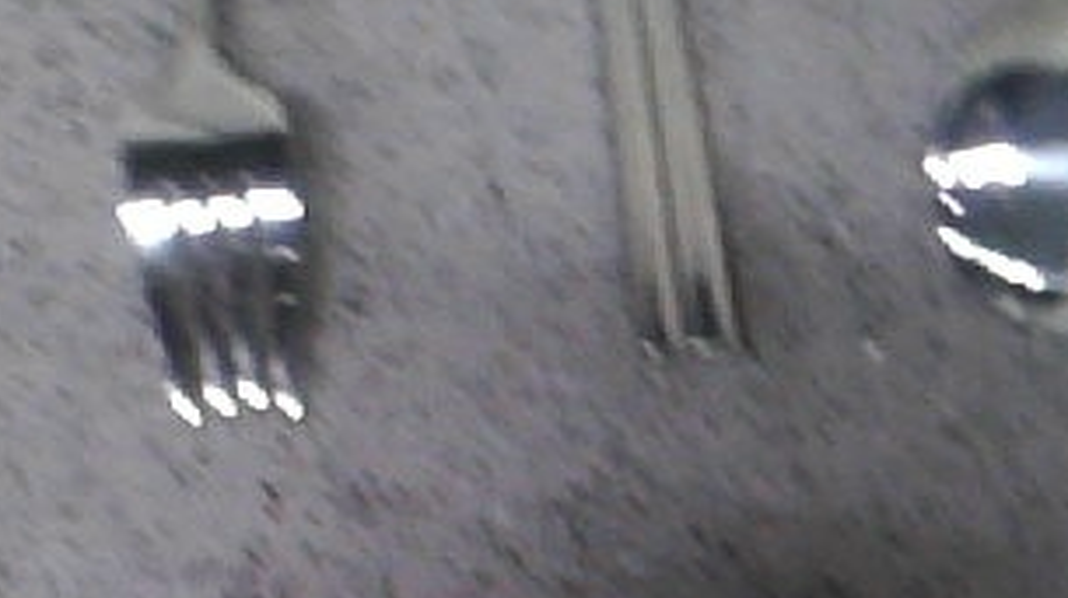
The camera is twenty-five centimetres above the table.
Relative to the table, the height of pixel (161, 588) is zero centimetres.
